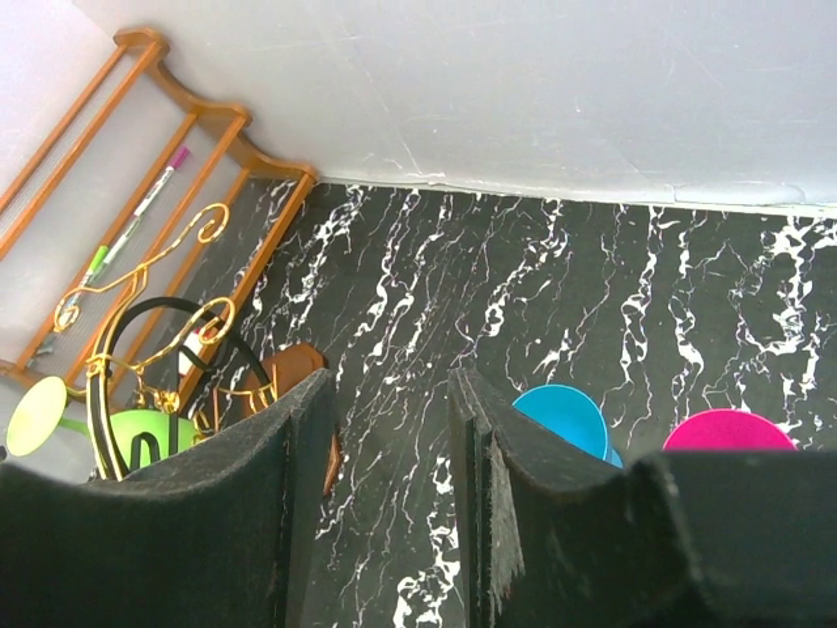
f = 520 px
Query: How far off are the gripper fingertips from the pink bowl near (713, 428)?
1) 296 mm
2) 598 mm
Result: 1) 296 mm
